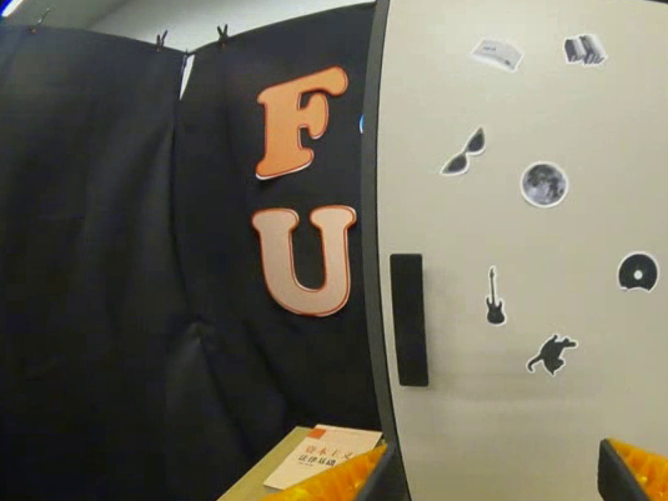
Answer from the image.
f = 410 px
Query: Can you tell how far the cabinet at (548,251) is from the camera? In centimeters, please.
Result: Approx. 31.0 cm.
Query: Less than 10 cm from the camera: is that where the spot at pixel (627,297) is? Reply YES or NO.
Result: NO.
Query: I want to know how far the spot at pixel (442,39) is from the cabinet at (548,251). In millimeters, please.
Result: Approx. 249 mm.
